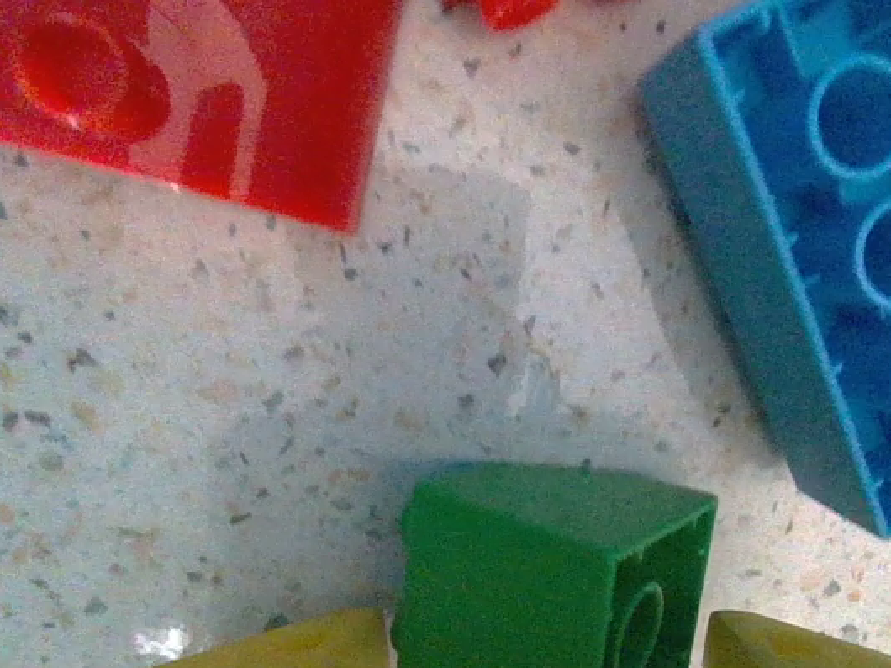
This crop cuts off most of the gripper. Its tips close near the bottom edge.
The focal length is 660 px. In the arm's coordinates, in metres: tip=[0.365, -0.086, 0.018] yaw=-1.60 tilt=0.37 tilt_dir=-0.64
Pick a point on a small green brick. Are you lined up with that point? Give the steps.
Small green brick: at (537, 640)
Where the gripper would land: (545, 643)
Gap right in the picture ≈ -0.005 m
Gap up in the picture ≈ 0.011 m
Picture right, in the arm's axes = (cos(yaw), sin(yaw)) = (cos(-1.60), sin(-1.60)) = (-0.029, -1.000)
Picture up, in the arm's axes = (-sin(yaw), cos(yaw)) = (1.000, -0.029)
Move = gap right × picture right + gap up × picture up = -0.005 × (-0.029, -1.000) + 0.011 × (1.000, -0.029) = (0.011, 0.005) m
New position = tip + move = (0.365, -0.086) + (0.011, 0.005) = (0.376, -0.081) m
Distance to move = √(0.011² + 0.005²) = 0.012 m
Lined up (within 0.02 m)? 0.012 < 0.02, so yes
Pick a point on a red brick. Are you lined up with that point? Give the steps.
Red brick: at (217, 84)
Where the gripper would land: (545, 643)
Gap right in the picture ≈ -0.035 m
Gap up in the picture ≈ 0.069 m
Picture right, in the arm's axes = (cos(yaw), sin(yaw)) = (cos(-1.60), sin(-1.60)) = (-0.029, -1.000)
Picture up, in the arm's axes = (-sin(yaw), cos(yaw)) = (1.000, -0.029)
Move = gap right × picture right + gap up × picture up = -0.035 × (-0.029, -1.000) + 0.069 × (1.000, -0.029) = (0.070, 0.033) m
New position = tip + move = (0.365, -0.086) + (0.070, 0.033) = (0.435, -0.053) m
Distance to move = √(0.070² + 0.033²) = 0.077 m
Lined up (within 0.02 m)? 0.077 ≥ 0.02, so no
